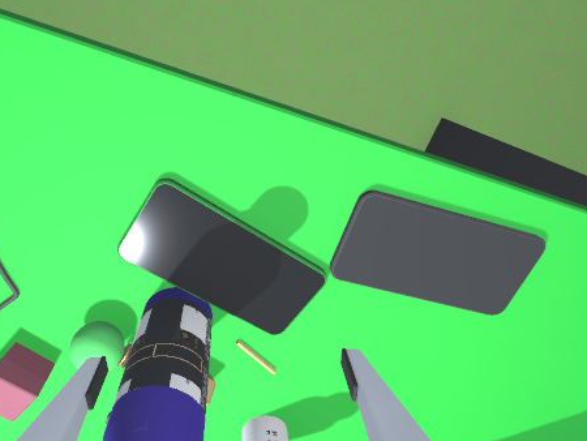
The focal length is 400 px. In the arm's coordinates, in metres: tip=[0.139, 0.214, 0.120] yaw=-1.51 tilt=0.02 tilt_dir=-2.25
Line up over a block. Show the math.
Block: at (13, 382)
Spot straight below the gripper: (227, 226)
Gap right in the image ≈ -0.166 m
Gap up in the image ≈ -0.111 m
Image right, in the arm's axes = (cos(yaw), sin(yaw)) = (cos(-1.51), sin(-1.51)) = (0.061, -0.998)
Image up, in the arm's axes = (-sin(yaw), cos(yaw)) = (0.998, 0.061)
Move = gap right × image right + gap up × image up = -0.166 × (0.061, -0.998) + (-0.111) × (0.998, 0.061) = (-0.121, 0.159) m
Goal = tip + move = (0.139, 0.214) + (-0.121, 0.159) = (0.018, 0.373) m
Length of the move = √((-0.121)² + 0.159²) = 0.200 m
Lined up to begin with (within 0.02 m)? 0.200 ≥ 0.02, so no
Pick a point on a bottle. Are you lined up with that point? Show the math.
Bottle: at (162, 390)
Spot straight below the gripper: (227, 226)
Gap right in the image ≈ -0.038 m
Gap up in the image ≈ -0.055 m
Image right, in the arm's axes = (cos(yaw), sin(yaw)) = (cos(-1.51), sin(-1.51)) = (0.061, -0.998)
Image up, in the arm's axes = (-sin(yaw), cos(yaw)) = (0.998, 0.061)
Move = gap right × image right + gap up × image up = -0.038 × (0.061, -0.998) + (-0.055) × (0.998, 0.061) = (-0.057, 0.035) m
Goal = tip + move = (0.139, 0.214) + (-0.057, 0.035) = (0.082, 0.249) m
Length of the move = √((-0.057)² + 0.035²) = 0.067 m
Lined up (within 0.02 m)? 0.067 ≥ 0.02, so no
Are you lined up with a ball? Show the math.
Ball: at (97, 343)
Spot straight below the gripper: (227, 226)
Gap right in the image ≈ -0.099 m
Gap up in the image ≈ -0.079 m
Image right, in the arm's axes = (cos(yaw), sin(yaw)) = (cos(-1.51), sin(-1.51)) = (0.061, -0.998)
Image up, in the arm's axes = (-sin(yaw), cos(yaw)) = (0.998, 0.061)
Move = gap right × image right + gap up × image up = -0.099 × (0.061, -0.998) + (-0.079) × (0.998, 0.061) = (-0.085, 0.094) m
Goal = tip + move = (0.139, 0.214) + (-0.085, 0.094) = (0.054, 0.308) m
Length of the move = √((-0.085)² + 0.094²) = 0.127 m
Lined up (within 0.02 m)? 0.127 ≥ 0.02, so no
